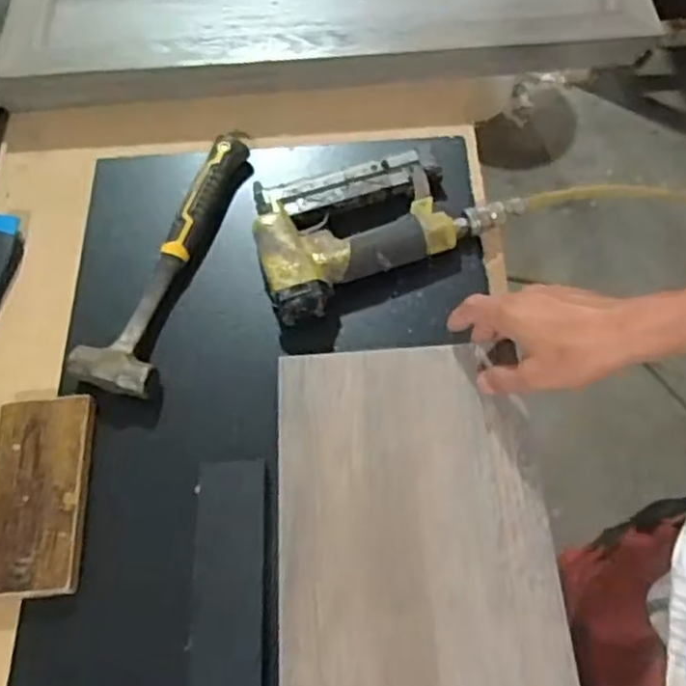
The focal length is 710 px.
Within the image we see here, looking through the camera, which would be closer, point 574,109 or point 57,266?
point 57,266

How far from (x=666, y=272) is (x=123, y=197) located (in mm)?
1366

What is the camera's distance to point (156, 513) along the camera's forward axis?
1.816 ft

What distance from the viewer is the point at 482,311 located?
1.694ft

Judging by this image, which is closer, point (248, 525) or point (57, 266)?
point (248, 525)

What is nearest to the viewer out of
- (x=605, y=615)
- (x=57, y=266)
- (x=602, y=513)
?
(x=605, y=615)

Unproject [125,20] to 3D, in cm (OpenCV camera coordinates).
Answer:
(-23.1, -34.3, 73.7)

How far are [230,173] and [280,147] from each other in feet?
0.197

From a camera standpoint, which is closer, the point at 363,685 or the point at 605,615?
the point at 363,685

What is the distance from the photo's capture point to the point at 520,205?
0.637m

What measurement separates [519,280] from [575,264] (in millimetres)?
155

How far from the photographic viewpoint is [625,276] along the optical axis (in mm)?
1647

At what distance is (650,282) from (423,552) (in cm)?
135.6

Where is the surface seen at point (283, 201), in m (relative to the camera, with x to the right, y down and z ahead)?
(-0.055, -0.130, 0.643)

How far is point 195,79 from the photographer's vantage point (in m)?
0.715

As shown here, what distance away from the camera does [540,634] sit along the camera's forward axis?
47.0cm

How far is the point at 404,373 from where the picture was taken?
0.567 meters

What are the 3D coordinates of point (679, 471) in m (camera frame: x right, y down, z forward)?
(0.681, 0.259, 1.443)

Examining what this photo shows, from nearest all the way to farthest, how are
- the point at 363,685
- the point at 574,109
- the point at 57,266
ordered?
the point at 363,685
the point at 57,266
the point at 574,109

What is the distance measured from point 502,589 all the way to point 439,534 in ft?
0.179

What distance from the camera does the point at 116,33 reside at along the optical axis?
0.720 meters

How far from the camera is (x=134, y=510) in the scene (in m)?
0.555

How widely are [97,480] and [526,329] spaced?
352 millimetres
